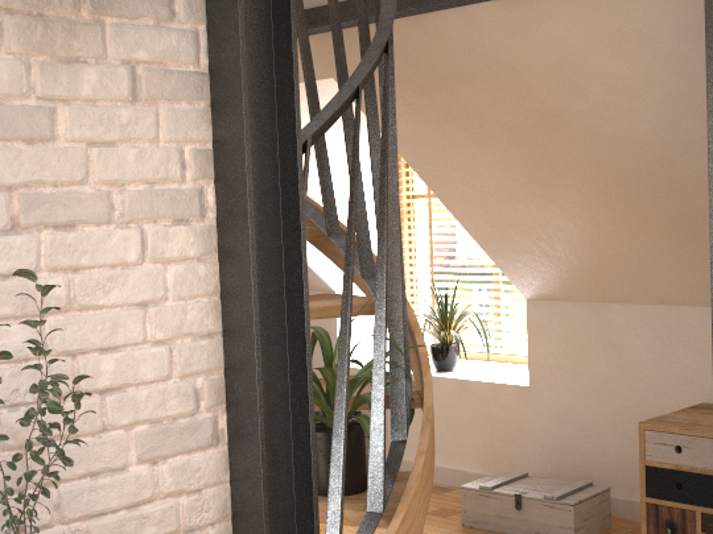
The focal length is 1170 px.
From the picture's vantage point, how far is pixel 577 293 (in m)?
5.89

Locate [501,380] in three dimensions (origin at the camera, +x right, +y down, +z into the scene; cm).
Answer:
(79, 63, 644)

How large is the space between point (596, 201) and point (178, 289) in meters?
3.29

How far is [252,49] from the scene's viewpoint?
86.2 inches

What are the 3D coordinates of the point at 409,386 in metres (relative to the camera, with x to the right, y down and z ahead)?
(0.15, 0.33, 3.22)

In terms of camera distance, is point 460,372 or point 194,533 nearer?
point 194,533

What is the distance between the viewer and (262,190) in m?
2.21

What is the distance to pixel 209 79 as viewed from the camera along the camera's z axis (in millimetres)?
2170

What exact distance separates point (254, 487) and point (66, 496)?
0.36 meters

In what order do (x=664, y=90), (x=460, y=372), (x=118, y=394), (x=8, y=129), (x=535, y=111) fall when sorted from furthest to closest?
1. (x=460, y=372)
2. (x=535, y=111)
3. (x=664, y=90)
4. (x=118, y=394)
5. (x=8, y=129)

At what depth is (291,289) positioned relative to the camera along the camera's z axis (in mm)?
2240

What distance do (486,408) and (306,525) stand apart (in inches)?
168

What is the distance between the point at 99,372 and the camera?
201 cm

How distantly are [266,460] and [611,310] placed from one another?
3945 millimetres

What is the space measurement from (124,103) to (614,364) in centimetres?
423

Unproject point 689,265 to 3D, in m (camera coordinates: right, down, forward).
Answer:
(1.48, -0.01, 5.22)

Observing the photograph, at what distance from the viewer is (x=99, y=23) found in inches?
78.9

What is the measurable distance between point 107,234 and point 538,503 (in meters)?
3.93

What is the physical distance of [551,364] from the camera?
20.0ft

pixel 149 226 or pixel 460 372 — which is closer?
pixel 149 226

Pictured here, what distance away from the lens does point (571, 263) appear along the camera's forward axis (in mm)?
5660

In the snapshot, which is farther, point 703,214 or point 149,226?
point 703,214

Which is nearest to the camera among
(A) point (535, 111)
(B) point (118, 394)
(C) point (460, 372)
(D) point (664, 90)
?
(B) point (118, 394)
